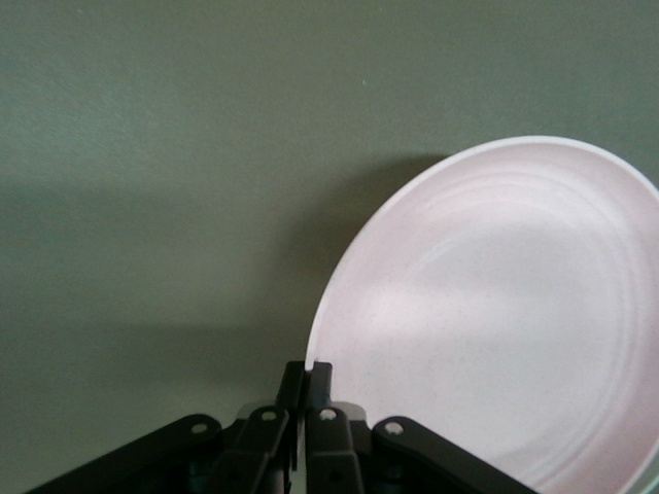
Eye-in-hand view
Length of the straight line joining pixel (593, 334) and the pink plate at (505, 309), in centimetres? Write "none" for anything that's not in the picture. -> Just about 5.0 centimeters.
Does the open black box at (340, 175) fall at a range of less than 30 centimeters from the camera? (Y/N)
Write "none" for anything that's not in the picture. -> none
